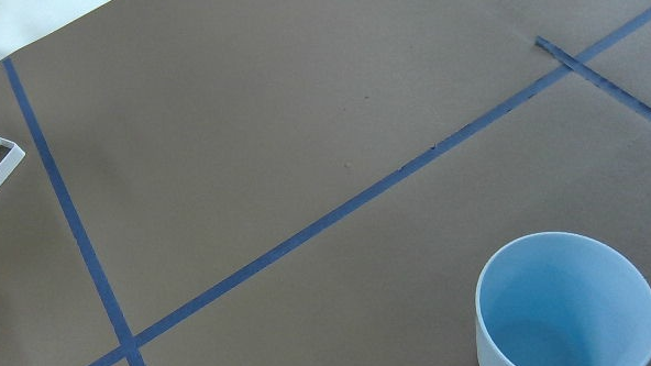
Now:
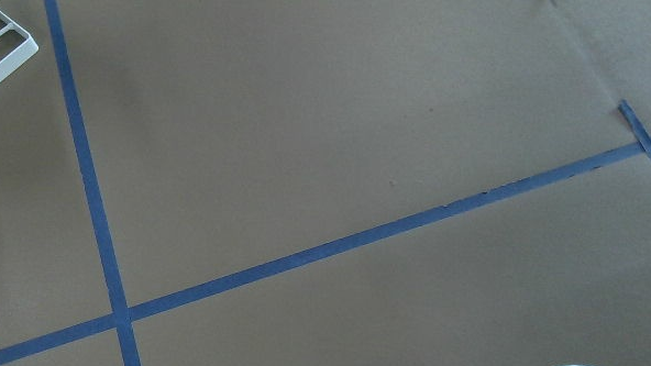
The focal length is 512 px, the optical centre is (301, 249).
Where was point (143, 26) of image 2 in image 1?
[107, 111]
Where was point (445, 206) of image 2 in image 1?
[400, 169]
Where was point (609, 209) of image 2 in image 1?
[554, 126]
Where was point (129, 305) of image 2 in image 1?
[134, 334]
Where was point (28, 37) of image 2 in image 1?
[13, 147]
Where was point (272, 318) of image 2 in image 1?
[264, 309]
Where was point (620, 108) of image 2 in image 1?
[538, 43]
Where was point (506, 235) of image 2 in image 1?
[463, 176]
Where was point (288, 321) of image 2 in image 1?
[280, 307]
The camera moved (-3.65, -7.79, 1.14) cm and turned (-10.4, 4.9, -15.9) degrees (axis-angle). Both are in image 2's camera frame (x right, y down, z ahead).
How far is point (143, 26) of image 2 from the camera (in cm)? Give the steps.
Same point in image 1: (107, 111)
Lens distortion: small
With the camera's turn undone = (107, 111) rotated by (10.4, -4.9, 15.9) degrees = (103, -63)
Shift in y = -63 - 26 = -89 px
Pixels from centre = -63 - 249 = -312 px
Depth = (focal length * move down - pixels from centre * move ahead) / shift = (512 * (-7.79) - (-312) * 1.14) / (-89) = (-3988.48 - (-355.68)) / (-89) = -3632.8 / (-89) = 40.8 cm
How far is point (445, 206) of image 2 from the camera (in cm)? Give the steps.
Same point in image 1: (400, 169)
Lens distortion: small
With the camera's turn undone = (400, 169) rotated by (10.4, -4.9, 15.9) degrees = (390, 99)
Shift in y = 99 - 206 = -107 px
Pixels from centre = 99 - 249 = -150 px
Depth = (focal length * move down - pixels from centre * move ahead) / shift = (512 * (-7.79) - (-150) * 1.14) / (-107) = (-3988.48 - (-171)) / (-107) = -3817.48 / (-107) = 35.7 cm
